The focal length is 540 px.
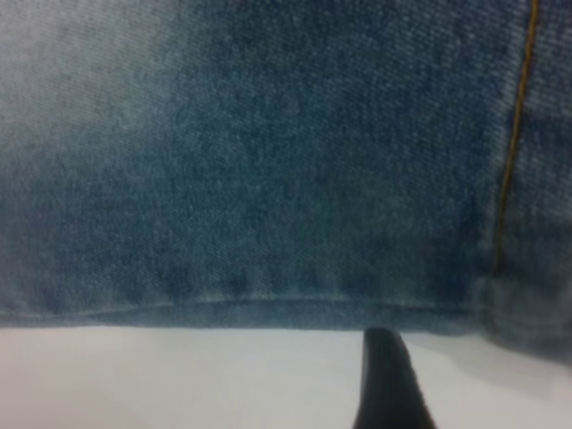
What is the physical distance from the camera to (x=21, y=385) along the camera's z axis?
0.720 ft

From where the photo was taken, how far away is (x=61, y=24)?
0.12m

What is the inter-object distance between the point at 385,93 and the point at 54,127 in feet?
0.27

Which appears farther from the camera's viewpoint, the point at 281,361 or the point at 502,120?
the point at 281,361

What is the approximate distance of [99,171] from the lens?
5.48 inches

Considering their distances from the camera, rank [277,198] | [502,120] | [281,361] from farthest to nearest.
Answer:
[281,361], [277,198], [502,120]

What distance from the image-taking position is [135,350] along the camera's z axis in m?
0.18

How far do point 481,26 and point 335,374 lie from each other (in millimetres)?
96

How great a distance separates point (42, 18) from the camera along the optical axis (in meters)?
0.12

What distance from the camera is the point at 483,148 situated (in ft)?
0.33

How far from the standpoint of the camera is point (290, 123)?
0.372ft

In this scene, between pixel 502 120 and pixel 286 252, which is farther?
pixel 286 252

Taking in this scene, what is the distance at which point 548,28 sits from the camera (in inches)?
3.50

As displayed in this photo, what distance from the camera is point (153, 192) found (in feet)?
0.45

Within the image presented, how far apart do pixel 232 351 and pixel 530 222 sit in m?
0.09

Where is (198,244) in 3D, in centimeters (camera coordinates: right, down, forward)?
(-2.1, 0.6, 13.6)

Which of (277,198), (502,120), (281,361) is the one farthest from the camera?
(281,361)

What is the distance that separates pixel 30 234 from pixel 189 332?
0.176 feet

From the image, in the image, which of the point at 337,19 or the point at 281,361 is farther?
the point at 281,361

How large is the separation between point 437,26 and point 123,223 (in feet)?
0.30

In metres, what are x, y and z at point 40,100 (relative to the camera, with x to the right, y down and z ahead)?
(-0.059, -0.029, 0.135)

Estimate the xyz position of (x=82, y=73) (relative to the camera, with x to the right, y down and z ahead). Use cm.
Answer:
(-4.6, -3.4, 12.6)

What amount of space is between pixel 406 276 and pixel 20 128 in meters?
0.10
